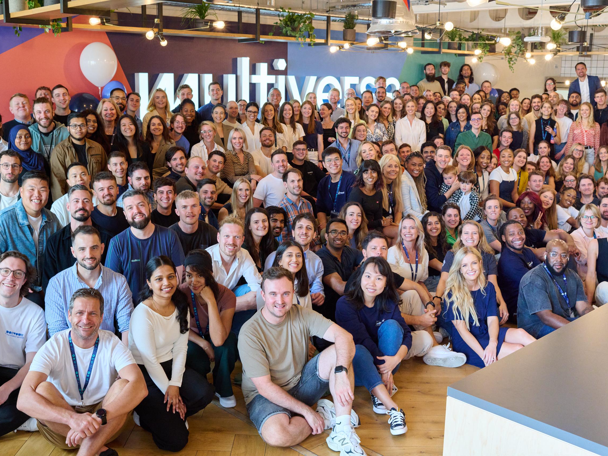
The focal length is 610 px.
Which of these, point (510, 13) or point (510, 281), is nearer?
point (510, 281)

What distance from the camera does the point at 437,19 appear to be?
12.5 meters

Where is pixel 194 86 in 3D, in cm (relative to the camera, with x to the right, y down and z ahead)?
(-170, -218, 939)

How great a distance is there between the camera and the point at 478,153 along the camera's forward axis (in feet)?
22.1

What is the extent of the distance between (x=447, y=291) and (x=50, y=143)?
11.2 ft

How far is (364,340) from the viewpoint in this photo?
145 inches

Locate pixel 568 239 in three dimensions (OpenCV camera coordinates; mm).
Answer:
(2298, 102, 5254)

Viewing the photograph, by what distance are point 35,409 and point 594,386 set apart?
2332 mm

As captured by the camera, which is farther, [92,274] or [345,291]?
[345,291]

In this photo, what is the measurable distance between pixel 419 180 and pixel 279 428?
3.61 meters

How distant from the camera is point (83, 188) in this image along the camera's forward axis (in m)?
3.81

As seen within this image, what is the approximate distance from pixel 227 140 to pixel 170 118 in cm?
66

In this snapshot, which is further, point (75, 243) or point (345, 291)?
point (345, 291)

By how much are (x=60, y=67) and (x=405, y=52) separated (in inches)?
283

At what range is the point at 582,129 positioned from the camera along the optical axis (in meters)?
8.30

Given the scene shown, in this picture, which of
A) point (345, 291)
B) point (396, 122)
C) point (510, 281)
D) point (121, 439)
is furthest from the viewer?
point (396, 122)

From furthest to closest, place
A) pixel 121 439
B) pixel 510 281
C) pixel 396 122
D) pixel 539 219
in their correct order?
pixel 396 122, pixel 539 219, pixel 510 281, pixel 121 439

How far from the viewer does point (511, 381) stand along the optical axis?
4.84 feet

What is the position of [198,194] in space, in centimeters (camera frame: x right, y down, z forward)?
(-83, -26, 477)

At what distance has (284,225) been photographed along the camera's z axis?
15.8 ft

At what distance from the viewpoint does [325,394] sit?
11.9 ft

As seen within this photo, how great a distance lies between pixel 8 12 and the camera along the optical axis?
562 cm

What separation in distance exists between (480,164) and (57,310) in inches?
192
